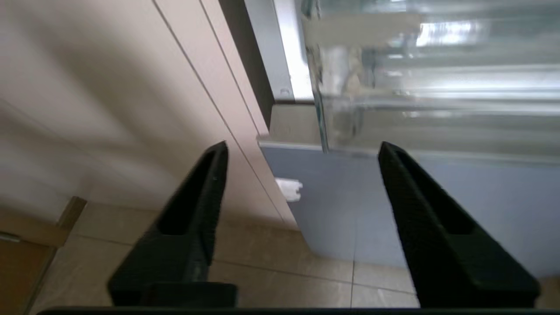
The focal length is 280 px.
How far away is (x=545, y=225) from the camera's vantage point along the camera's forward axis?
0.385 metres

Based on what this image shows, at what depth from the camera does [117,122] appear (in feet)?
1.652

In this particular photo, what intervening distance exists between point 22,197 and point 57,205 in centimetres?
12.4

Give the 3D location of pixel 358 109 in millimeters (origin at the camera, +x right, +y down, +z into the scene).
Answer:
(91, -55, 341)

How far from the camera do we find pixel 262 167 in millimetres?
559

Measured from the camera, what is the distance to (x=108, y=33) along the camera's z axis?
12.93 inches

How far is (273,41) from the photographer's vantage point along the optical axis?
284mm

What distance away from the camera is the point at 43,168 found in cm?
79.1

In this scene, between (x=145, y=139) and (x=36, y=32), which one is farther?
(x=145, y=139)

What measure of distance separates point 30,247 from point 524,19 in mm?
1498

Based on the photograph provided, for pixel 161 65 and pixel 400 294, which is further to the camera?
pixel 400 294

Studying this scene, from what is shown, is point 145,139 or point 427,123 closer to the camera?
point 427,123

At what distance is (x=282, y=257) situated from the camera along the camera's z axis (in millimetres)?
1023

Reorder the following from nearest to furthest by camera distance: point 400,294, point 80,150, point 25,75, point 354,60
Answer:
point 354,60, point 25,75, point 80,150, point 400,294

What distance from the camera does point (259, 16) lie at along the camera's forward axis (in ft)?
0.856

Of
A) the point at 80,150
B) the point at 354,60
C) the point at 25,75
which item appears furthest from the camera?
the point at 80,150

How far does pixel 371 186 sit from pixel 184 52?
0.930 feet

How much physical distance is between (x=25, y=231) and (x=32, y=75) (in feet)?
3.027

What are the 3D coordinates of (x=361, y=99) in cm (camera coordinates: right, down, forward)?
(9.2, -6.4, 33.1)

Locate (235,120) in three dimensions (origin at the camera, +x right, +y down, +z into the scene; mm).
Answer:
(-71, -52, 440)

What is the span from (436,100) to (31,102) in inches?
24.78

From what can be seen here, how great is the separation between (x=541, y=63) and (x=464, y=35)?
0.080 meters

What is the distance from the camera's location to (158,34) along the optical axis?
318 millimetres
